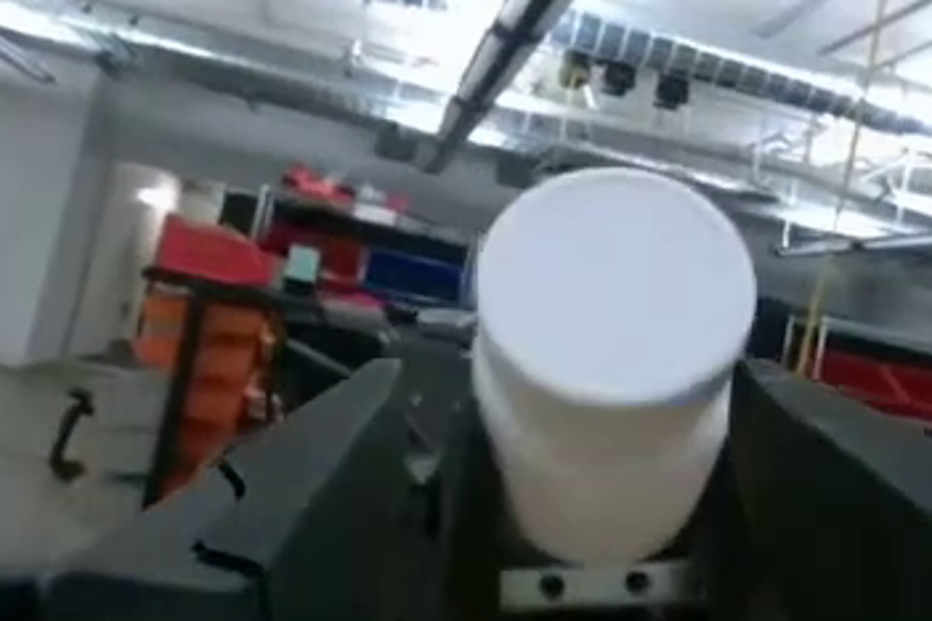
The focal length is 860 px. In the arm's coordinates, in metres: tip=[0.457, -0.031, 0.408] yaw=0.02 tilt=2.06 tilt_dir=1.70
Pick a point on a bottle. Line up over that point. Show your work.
Bottle: pixel (612, 388)
Going straight down, the gripper lands at: (566, 394)
Error right in the picture: about 0.005 m
Error up in the picture: about -0.005 m
Picture right, in the arm's axes = (cos(yaw), sin(yaw)) = (cos(0.02), sin(0.02)) = (1.000, 0.020)
Picture up, in the arm's axes = (-sin(yaw), cos(yaw)) = (-0.020, 1.000)
Move = error right * picture right + error up * picture up = 0.005 * (1.000, 0.020) + (-0.005) * (-0.020, 1.000) = (0.005, -0.005) m
Target = tip + move = (0.457, -0.031) + (0.005, -0.005) = (0.462, -0.036) m
Distance to move = sqrt(0.005^2 + (-0.005)^2) = 0.007 m
Lined up before moving (within 0.02 m)? 0.007 < 0.02, so yes
